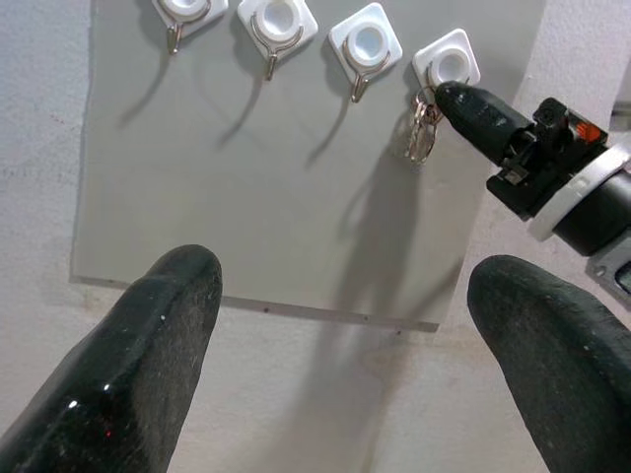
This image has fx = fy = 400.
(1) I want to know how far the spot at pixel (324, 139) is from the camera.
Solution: roughly 28.9 cm
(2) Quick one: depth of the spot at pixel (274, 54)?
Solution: roughly 26.7 cm
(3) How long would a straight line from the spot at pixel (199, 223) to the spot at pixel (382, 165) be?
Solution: roughly 14.0 cm
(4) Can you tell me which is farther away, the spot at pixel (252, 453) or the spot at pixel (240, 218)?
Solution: the spot at pixel (252, 453)
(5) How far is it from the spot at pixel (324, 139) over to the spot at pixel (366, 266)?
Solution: roughly 10.5 cm
